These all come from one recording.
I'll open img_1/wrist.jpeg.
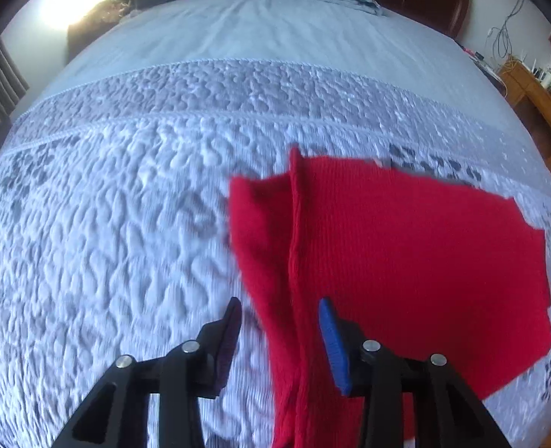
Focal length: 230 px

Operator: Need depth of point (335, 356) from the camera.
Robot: About 77 mm.
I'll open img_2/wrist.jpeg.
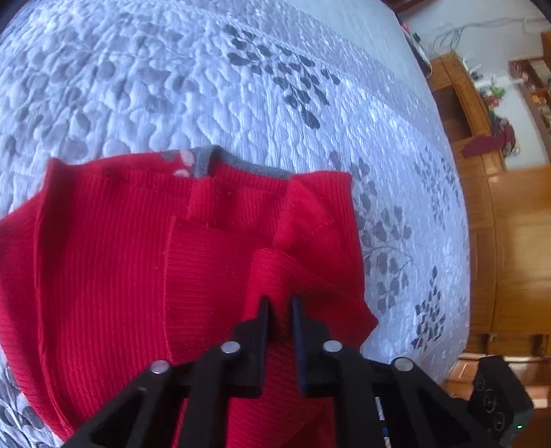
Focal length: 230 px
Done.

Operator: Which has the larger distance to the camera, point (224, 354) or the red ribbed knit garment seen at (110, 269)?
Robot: The red ribbed knit garment seen at (110, 269) is further.
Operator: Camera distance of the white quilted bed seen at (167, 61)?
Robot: 162 mm or so.
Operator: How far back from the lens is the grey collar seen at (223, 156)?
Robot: 175 mm, roughly.
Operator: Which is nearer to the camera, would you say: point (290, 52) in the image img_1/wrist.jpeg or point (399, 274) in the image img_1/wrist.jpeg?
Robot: Point (399, 274) in the image img_1/wrist.jpeg is closest.
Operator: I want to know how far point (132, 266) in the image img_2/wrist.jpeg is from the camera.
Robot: Looks like 116 mm.
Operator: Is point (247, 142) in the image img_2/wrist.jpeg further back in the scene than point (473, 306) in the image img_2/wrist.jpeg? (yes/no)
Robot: no
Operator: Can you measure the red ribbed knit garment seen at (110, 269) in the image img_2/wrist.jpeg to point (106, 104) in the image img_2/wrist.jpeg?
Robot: About 128 mm apart.
